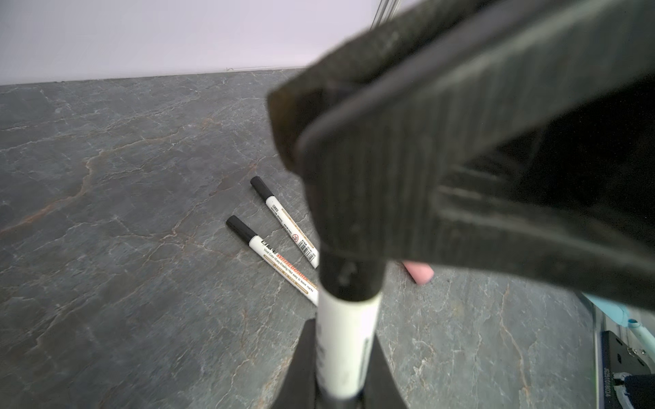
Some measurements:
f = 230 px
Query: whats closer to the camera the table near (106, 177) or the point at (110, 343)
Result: The point at (110, 343).
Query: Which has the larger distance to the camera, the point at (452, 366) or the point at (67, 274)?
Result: The point at (452, 366).
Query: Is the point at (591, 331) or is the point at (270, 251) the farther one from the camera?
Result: The point at (591, 331).
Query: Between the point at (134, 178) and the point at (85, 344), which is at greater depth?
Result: The point at (134, 178).
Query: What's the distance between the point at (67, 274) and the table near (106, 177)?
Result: 9.8cm.
